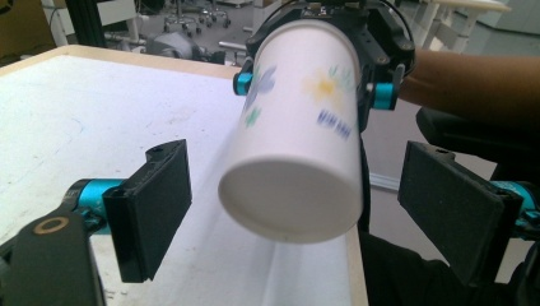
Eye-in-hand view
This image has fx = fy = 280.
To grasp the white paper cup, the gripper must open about 1.9 in.
